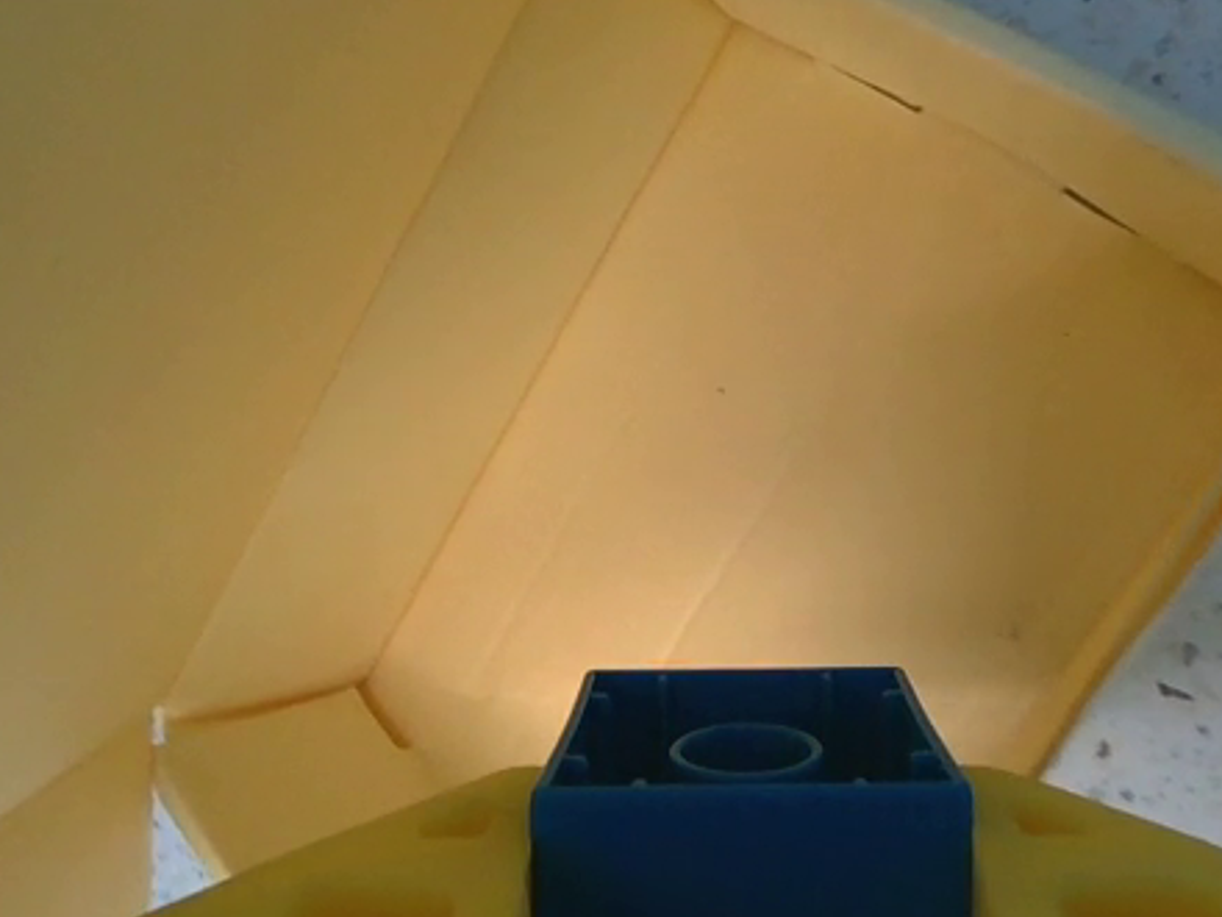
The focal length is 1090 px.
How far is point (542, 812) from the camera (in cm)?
7.2
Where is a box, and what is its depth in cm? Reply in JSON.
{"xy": [442, 273], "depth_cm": 15.9}
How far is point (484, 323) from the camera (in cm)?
17.2
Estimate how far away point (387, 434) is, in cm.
16.8
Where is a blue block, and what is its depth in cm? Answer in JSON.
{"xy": [751, 837], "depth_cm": 7.1}
